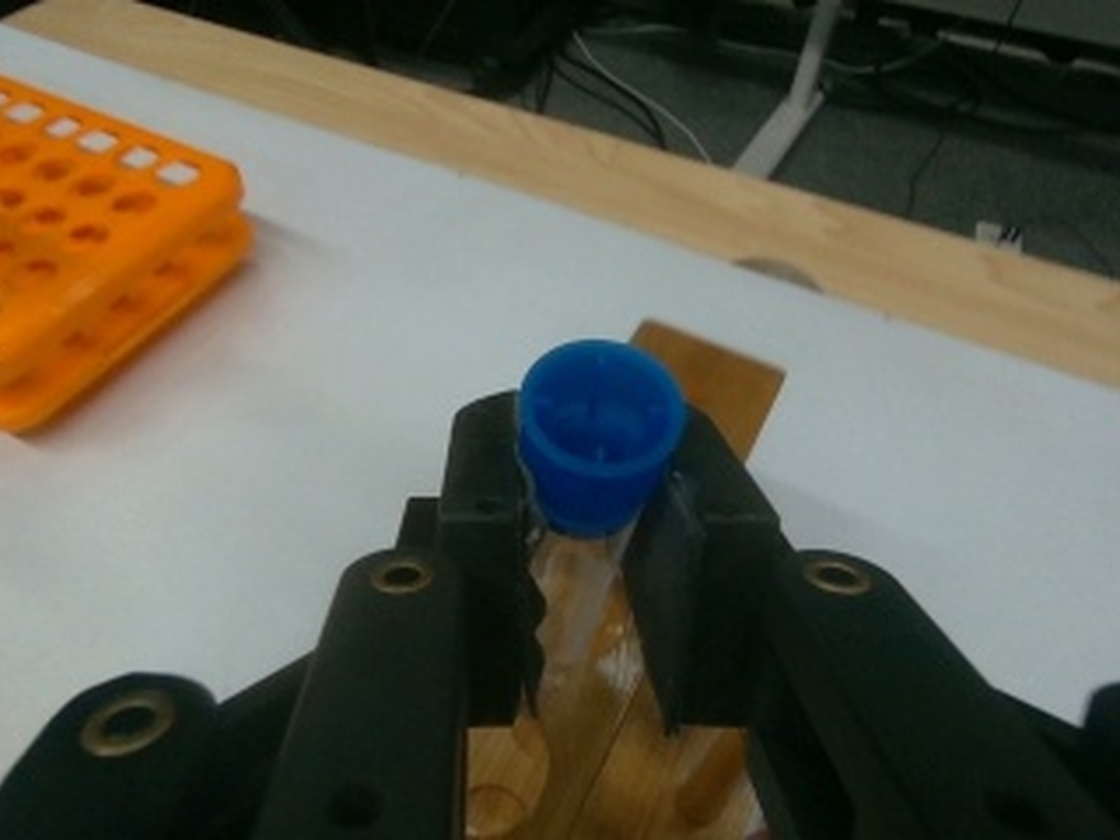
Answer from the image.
Before the grasp: does the blue cap at <600, 393> fit within a 4 centimeters grip aperture? (Y/N)
Y

Give the 3D distance separating the orange rack at <96, 218> and the blue cap at <600, 393>. Report lengths in centimetres. Just the number.
25

